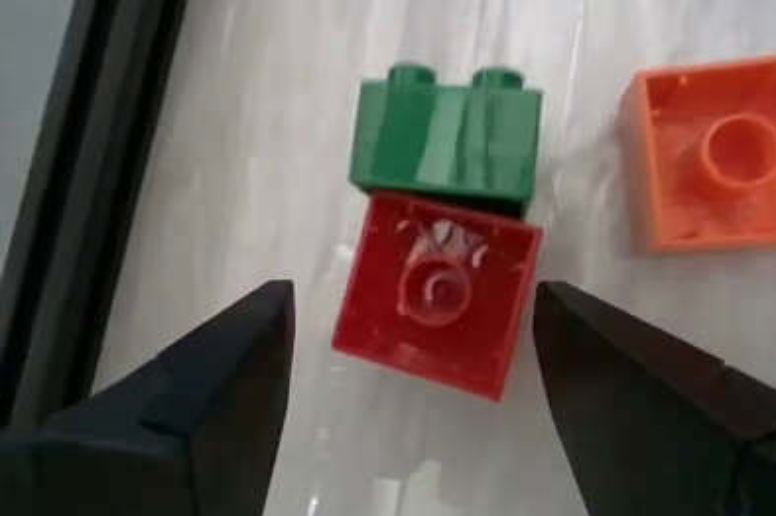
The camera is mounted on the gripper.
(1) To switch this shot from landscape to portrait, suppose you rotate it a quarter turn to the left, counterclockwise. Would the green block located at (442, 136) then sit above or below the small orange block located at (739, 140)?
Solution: Below
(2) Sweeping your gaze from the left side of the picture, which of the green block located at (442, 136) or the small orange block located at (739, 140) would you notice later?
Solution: The small orange block
